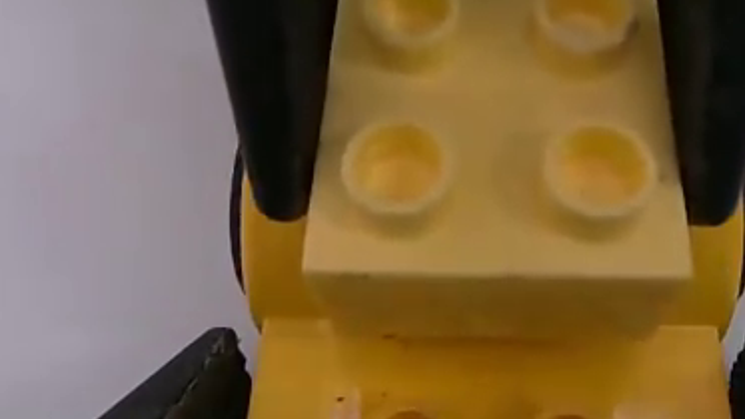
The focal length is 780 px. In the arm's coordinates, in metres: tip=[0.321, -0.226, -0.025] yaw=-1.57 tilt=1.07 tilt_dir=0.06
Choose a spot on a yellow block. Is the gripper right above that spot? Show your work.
Yellow block: at (500, 198)
Going straight down, the gripper lands at: (478, 377)
Error right in the picture ≈ 0.006 m
Error up in the picture ≈ 0.006 m
Picture right, in the arm's axes = (cos(yaw), sin(yaw)) = (cos(-1.57), sin(-1.57)) = (0.001, -1.000)
Picture up, in the arm's axes = (-sin(yaw), cos(yaw)) = (1.000, 0.001)
Move = error right * picture right + error up * picture up = 0.006 * (0.001, -1.000) + 0.006 * (1.000, 0.001) = (0.006, -0.006) m
New position = tip + move = (0.321, -0.226) + (0.006, -0.006) = (0.327, -0.232) m
Distance to move = sqrt(0.006^2 + (-0.006)^2) = 0.008 m
Lined up (within 0.02 m)? 0.008 < 0.02, so yes
